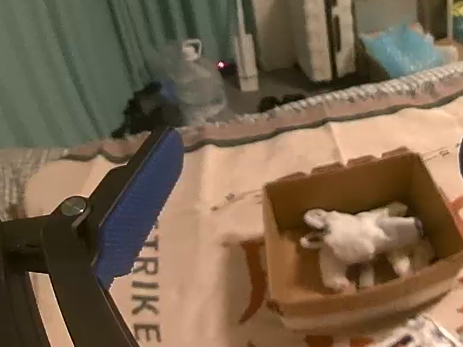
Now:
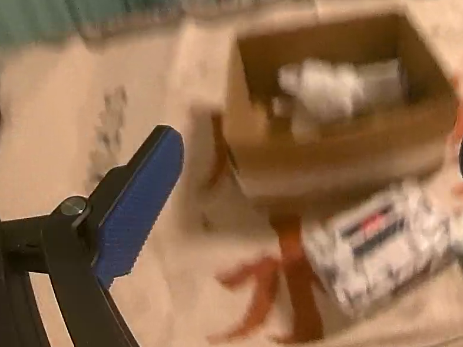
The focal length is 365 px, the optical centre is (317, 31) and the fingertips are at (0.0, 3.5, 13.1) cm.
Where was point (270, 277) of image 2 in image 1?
out of view
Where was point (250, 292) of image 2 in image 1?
out of view
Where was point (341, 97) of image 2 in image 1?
[364, 243]
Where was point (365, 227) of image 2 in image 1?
out of view
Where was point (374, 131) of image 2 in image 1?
[393, 284]
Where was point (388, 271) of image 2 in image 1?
out of view
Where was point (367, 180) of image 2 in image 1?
[389, 312]
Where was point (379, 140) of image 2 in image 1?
[397, 287]
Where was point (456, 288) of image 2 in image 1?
out of view
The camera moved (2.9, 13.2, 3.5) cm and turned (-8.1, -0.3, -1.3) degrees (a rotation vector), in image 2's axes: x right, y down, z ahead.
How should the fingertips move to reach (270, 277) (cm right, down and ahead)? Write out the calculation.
In image 1: out of view, so can't triangulate
Depth: about 27.9 cm
Right of the camera: about -4.4 cm
Down from the camera: about 22.8 cm
From the fingertips = (right, down, depth) - fingertips = (-4.4, 22.8, 27.9) - (0.0, 3.5, 13.1) = (-4.4, 19.3, 14.8) cm
Between the fingers? no
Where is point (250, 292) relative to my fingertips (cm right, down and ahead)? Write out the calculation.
In image 1: out of view, so can't triangulate
Depth: about 26.5 cm
Right of the camera: about -6.1 cm
Down from the camera: about 23.8 cm
From the fingertips = (right, down, depth) - fingertips = (-6.1, 23.8, 26.5) - (0.0, 3.5, 13.1) = (-6.1, 20.3, 13.4) cm
Between the fingers? no
